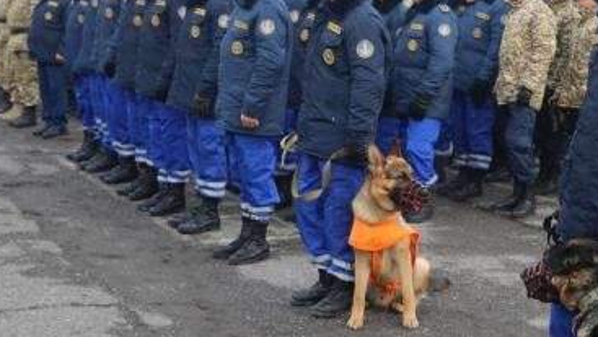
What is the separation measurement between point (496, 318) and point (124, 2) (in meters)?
4.95

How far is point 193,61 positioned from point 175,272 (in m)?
1.82

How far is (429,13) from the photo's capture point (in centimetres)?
800

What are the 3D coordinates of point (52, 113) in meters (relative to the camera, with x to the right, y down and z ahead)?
(-3.20, -0.73, 12.20)

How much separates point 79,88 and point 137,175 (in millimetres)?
1528

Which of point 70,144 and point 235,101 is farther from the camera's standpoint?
point 70,144

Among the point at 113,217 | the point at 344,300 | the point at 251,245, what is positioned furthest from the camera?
the point at 113,217

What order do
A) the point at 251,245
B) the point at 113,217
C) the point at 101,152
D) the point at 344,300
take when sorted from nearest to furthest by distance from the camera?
the point at 344,300
the point at 251,245
the point at 113,217
the point at 101,152

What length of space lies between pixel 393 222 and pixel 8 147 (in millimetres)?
7197

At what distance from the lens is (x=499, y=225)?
321 inches

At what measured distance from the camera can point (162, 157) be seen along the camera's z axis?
805cm

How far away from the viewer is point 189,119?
7506 mm

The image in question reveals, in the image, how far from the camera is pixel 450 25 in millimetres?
7900

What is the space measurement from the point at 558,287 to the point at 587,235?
23cm

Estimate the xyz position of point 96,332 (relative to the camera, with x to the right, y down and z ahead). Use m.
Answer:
(-1.12, 0.91, 5.24)

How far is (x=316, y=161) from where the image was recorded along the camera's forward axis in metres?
5.81

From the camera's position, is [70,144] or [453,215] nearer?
[453,215]

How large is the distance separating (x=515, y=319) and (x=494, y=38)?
4.07 metres

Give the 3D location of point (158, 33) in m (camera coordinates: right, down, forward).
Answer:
(-1.21, -1.17, 7.96)

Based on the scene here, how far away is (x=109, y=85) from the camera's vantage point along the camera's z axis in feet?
30.3

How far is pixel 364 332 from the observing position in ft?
17.8

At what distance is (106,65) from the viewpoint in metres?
8.81
